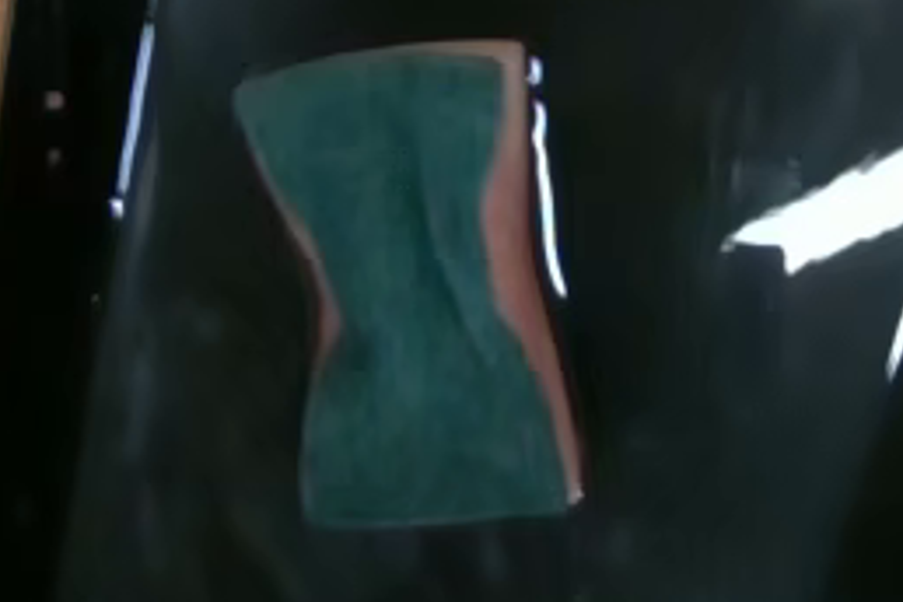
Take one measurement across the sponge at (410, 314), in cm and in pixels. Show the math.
Actual size: about 8.8 cm
Opposite edges: (375, 50), (439, 522)
Size in pixels = sqrt((439 - 375)^2 + (522 - 50)^2) = 476 px
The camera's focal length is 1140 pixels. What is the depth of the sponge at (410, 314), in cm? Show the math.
Distance from the camera = focal length * actual size / size in pixels = 1140 * 8.8 / 476 = 21.1 cm
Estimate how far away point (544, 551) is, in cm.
25.1
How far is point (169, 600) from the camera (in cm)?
26.3
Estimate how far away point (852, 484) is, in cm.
24.0
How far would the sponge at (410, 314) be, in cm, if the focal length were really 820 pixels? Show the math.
Distance from the camera = focal length * actual size / size in pixels = 820 * 8.8 / 476 = 15.2 cm
